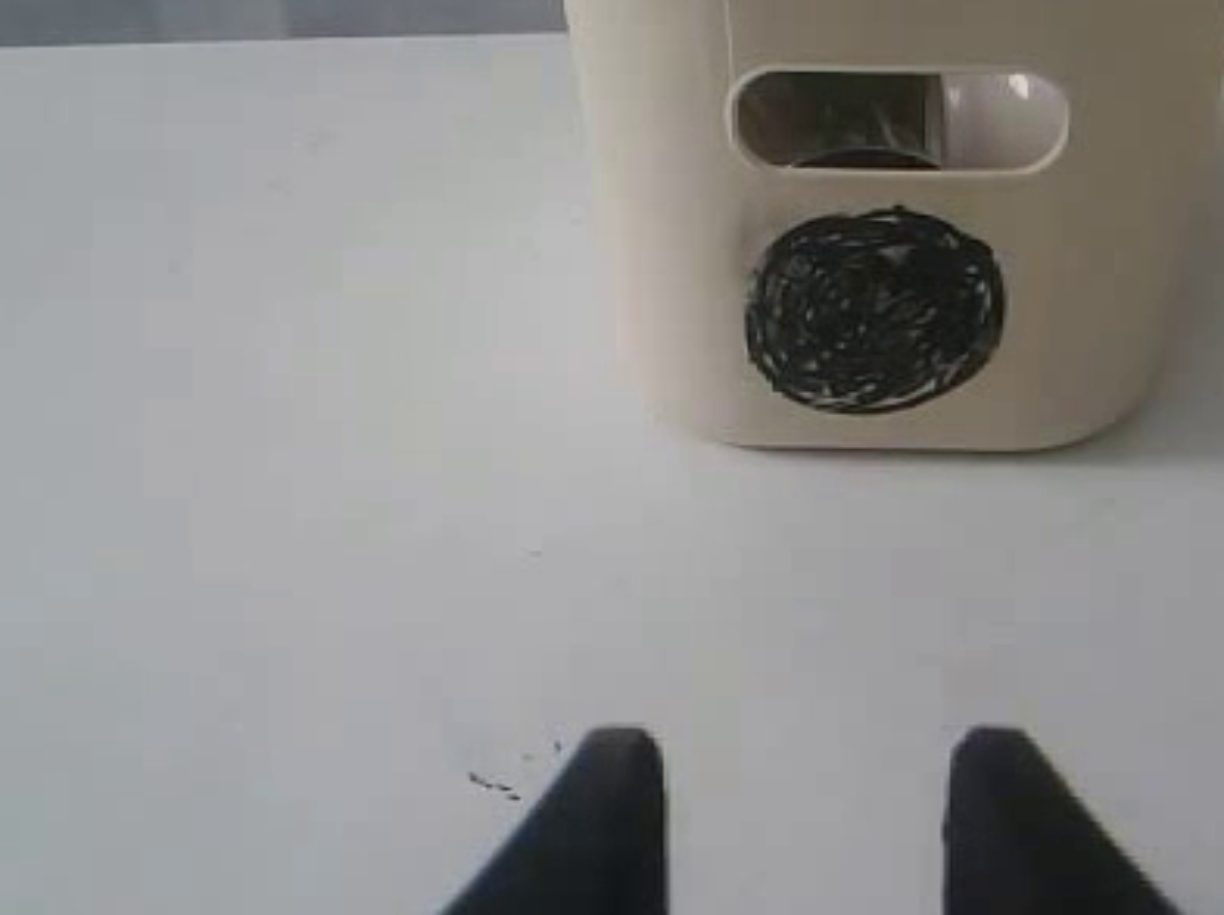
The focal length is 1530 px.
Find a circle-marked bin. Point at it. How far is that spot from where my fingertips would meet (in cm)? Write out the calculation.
Where the fingertips would meet: at (806, 837), depth ≈ 12.0 cm
Circle-marked bin: at (967, 309), depth ≈ 37.9 cm
Forward = object depth - fingertip depth = 37.9 - 12.0 = 25.9 cm
Right of the fingertips ≈ 4.3 cm
Down from the fingertips ≈ -6.1 cm
Distance = √(forward² + right² + down²) = √(25.9² + 4.3² + (-6.1)²) = 27.0 cm
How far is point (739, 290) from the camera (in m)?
0.38
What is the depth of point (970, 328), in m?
0.38
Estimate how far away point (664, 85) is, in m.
0.34
